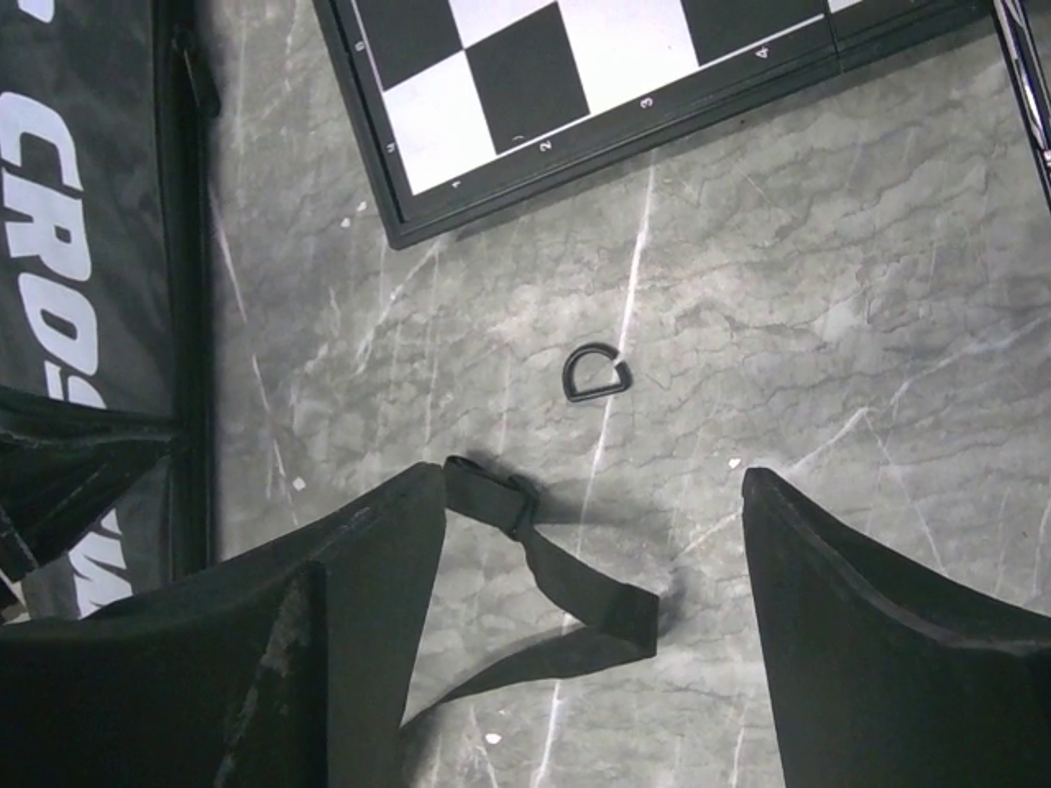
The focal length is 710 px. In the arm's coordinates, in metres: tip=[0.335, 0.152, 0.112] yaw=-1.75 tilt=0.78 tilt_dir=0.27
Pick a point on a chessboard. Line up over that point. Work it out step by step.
Chessboard: pixel (504, 91)
Going straight down, the gripper lands at: (722, 394)
Gap right in the picture ≈ -0.067 m
Gap up in the picture ≈ 0.099 m
Picture right, in the arm's axes = (cos(yaw), sin(yaw)) = (cos(-1.75), sin(-1.75)) = (-0.178, -0.984)
Picture up, in the arm's axes = (-sin(yaw), cos(yaw)) = (0.984, -0.178)
Move = gap right * picture right + gap up * picture up = -0.067 * (-0.178, -0.984) + 0.099 * (0.984, -0.178) = (0.109, 0.048) m
Goal = tip + move = (0.335, 0.152) + (0.109, 0.048) = (0.444, 0.200) m
Distance to move = sqrt(0.109^2 + 0.048^2) = 0.119 m
Lined up already (within 0.02 m)? 0.119 >= 0.02, so no
